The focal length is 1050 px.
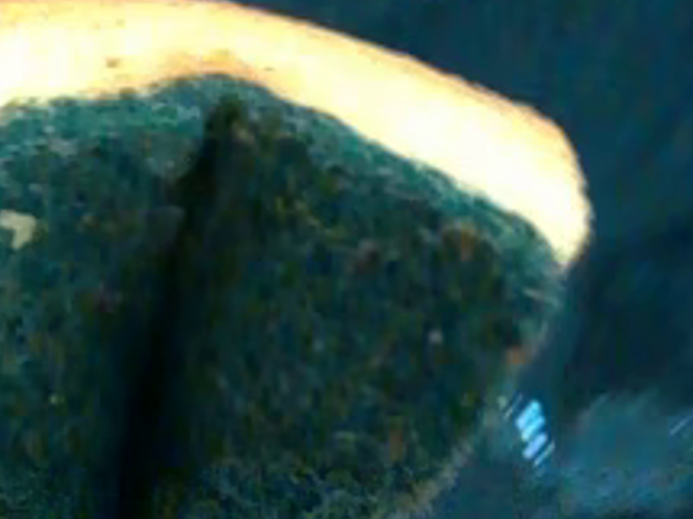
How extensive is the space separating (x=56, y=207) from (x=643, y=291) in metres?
0.191

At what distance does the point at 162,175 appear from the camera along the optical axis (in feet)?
0.229

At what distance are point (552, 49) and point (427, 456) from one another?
0.569 feet

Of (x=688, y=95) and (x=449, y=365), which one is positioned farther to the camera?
(x=688, y=95)

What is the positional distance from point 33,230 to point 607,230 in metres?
0.186

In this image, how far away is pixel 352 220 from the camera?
0.070 meters

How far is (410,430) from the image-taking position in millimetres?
72

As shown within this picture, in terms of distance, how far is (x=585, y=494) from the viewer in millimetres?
239

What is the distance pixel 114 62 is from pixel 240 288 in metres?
0.018

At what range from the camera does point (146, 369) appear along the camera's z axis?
0.241ft

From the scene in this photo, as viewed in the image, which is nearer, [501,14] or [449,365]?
[449,365]

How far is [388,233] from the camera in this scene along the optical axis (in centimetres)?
7.0

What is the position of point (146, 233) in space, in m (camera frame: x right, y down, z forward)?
(-0.014, -0.002, 0.070)

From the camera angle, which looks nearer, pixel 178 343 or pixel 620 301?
pixel 178 343

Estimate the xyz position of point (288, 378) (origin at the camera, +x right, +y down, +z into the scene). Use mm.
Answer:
(-4, 8, 72)

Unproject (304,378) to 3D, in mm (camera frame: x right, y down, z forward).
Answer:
(-3, 8, 72)

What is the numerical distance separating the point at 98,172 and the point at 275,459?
0.023 m

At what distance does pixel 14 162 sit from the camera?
6.6cm

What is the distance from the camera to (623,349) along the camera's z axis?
24.0 cm

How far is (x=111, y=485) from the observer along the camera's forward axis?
73 millimetres
